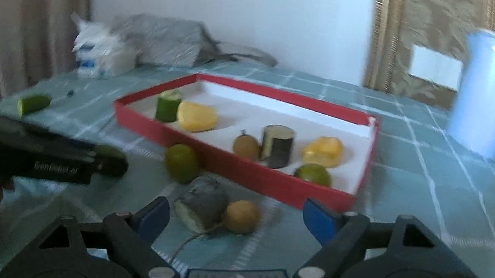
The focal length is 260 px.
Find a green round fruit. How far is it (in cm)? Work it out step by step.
Position in the image: (182, 164)
Opposite edges: (167, 170), (197, 156)
Span in the image = √((197 − 167)² + (170 − 156)²) = 33 px
Real span ≈ 3.1 cm
Distance = focal length × real span / span in the image = 260 × 3.1 / 33 = 24.4 cm
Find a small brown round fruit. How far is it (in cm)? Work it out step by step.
Position in the image: (241, 218)
Opposite edges: (224, 216), (260, 216)
Span in the image = 260 − 224 = 36 px
Real span ≈ 2.7 cm
Distance = focal length × real span / span in the image = 260 × 2.7 / 36 = 19.5 cm
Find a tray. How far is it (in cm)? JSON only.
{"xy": [244, 105], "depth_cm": 41.1}
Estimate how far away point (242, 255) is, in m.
0.17
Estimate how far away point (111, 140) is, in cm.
30.0
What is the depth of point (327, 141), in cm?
26.6
